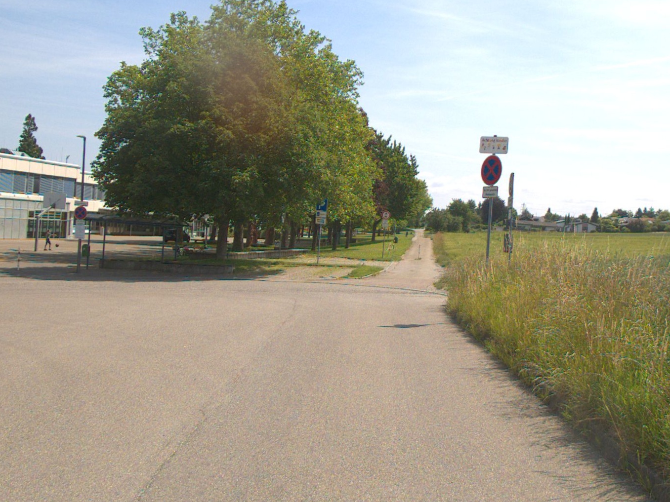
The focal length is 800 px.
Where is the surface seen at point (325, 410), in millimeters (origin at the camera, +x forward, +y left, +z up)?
(7504, 90, -1426)

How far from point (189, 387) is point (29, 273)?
1223 inches

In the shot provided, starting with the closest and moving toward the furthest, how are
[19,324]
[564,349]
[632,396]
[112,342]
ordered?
[632,396], [564,349], [112,342], [19,324]

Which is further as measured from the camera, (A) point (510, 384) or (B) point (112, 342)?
(B) point (112, 342)

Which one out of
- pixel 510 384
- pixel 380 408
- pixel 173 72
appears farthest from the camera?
pixel 173 72

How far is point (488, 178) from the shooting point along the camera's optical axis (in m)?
16.2

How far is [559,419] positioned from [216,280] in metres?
29.0

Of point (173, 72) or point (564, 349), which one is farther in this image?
point (173, 72)

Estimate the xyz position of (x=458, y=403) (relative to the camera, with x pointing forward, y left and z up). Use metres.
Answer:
(7.77, -1.21, -1.43)

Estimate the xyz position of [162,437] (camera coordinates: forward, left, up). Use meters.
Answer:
(6.54, 1.38, -1.44)

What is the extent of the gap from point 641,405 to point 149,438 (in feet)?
12.4

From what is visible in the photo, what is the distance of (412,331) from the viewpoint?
14.1 meters

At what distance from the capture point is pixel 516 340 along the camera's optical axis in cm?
1013

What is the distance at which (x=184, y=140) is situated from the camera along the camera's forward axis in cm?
3748

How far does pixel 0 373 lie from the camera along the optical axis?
31.8 ft

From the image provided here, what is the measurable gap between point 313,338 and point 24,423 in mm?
6427

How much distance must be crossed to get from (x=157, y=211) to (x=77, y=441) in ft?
104

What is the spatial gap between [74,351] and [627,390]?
8273 millimetres

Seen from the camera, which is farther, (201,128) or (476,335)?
(201,128)

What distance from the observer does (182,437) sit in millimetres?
6593

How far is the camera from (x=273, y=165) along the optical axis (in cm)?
3851

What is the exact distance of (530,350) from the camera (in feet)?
28.7

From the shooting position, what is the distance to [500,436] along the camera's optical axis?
6448mm
